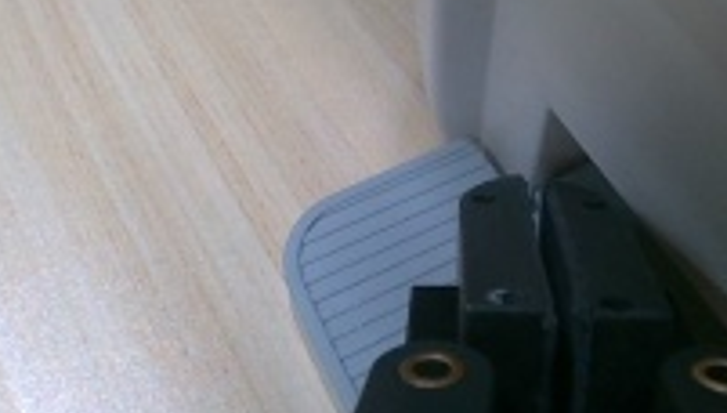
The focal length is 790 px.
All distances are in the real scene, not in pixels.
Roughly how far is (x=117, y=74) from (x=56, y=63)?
0.46 inches

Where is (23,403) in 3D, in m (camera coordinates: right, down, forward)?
(-0.047, 0.027, 0.115)

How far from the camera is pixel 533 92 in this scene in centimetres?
9.8

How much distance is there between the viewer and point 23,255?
128 millimetres

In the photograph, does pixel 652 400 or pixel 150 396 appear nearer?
pixel 652 400

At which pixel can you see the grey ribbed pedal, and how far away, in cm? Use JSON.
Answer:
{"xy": [385, 251], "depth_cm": 10.2}

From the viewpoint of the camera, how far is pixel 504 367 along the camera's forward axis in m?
0.075

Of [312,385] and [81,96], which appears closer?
[312,385]

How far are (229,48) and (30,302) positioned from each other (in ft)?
0.191

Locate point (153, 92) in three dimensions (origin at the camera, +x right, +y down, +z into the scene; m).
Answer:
(-0.037, -0.021, 0.147)

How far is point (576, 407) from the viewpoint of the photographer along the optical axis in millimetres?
72

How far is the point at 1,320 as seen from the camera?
0.122 metres

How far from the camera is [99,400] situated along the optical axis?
0.378ft

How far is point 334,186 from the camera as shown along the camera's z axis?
13.5cm

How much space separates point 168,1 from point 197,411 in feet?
0.276

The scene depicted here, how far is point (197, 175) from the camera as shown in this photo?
136 mm

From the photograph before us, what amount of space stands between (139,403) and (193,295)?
18 millimetres
